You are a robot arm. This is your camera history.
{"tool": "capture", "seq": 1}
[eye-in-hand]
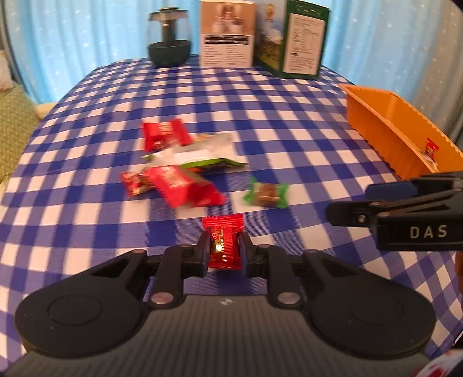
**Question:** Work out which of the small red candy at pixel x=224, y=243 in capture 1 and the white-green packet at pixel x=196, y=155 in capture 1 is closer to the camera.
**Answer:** small red candy

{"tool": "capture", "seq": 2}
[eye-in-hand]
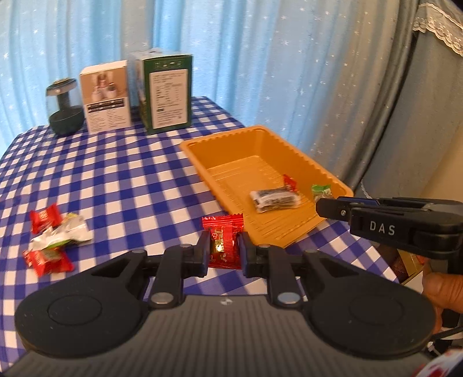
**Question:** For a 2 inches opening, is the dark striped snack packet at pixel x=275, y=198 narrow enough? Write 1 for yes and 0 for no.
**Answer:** 1

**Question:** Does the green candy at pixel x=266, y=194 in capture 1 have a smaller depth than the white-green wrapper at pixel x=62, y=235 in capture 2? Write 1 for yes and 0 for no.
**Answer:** 1

